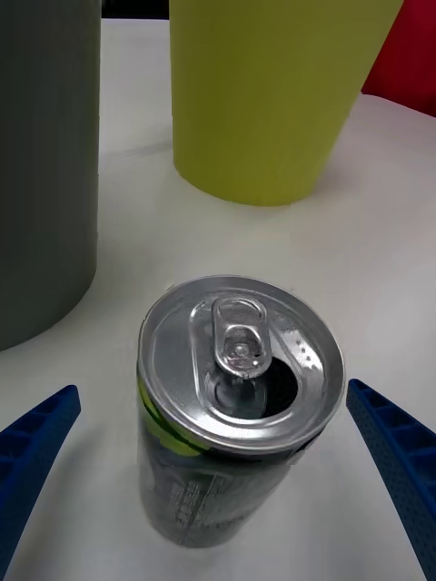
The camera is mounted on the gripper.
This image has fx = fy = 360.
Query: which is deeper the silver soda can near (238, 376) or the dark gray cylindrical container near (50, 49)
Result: The dark gray cylindrical container
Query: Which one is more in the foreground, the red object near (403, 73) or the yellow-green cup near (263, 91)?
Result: The yellow-green cup
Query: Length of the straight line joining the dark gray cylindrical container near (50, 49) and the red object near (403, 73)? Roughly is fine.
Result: 78 cm
